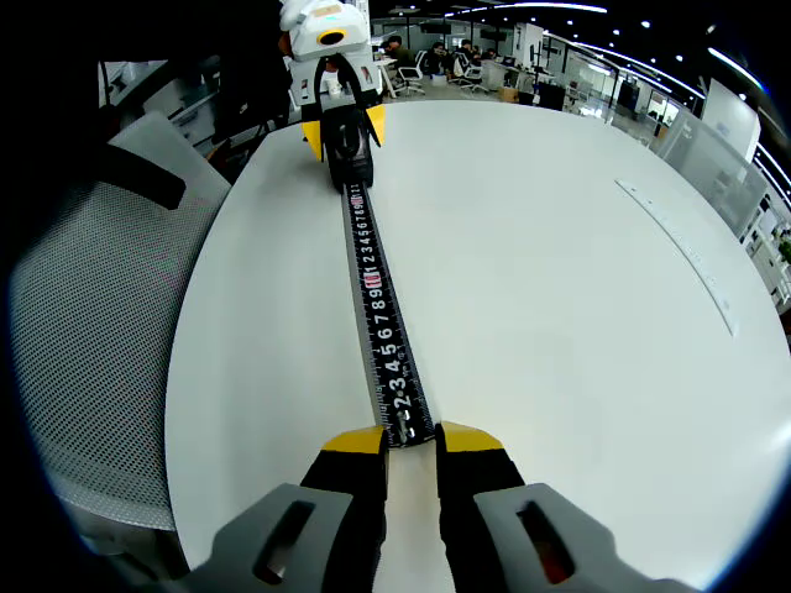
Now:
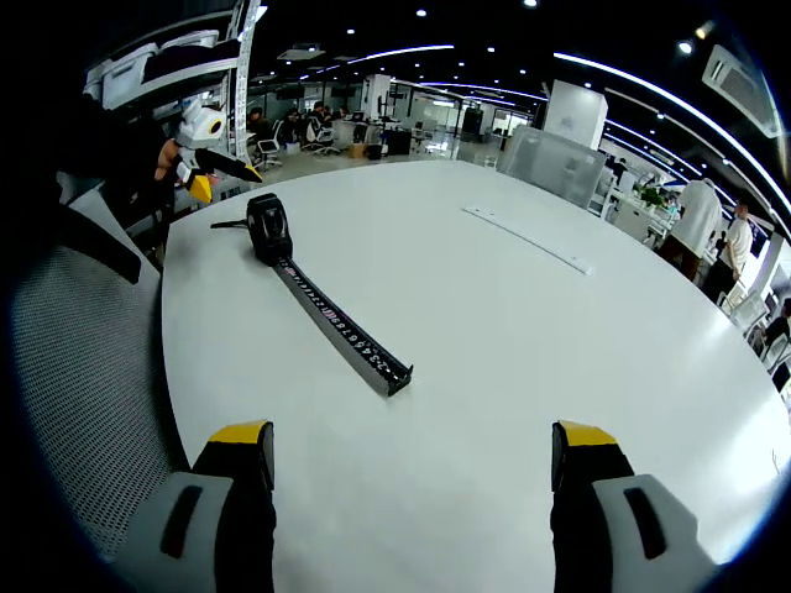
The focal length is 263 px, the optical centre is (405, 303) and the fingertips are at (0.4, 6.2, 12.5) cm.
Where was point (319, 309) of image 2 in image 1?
[360, 266]
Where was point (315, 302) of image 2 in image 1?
[363, 254]
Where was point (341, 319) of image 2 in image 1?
[384, 285]
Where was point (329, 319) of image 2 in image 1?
[364, 283]
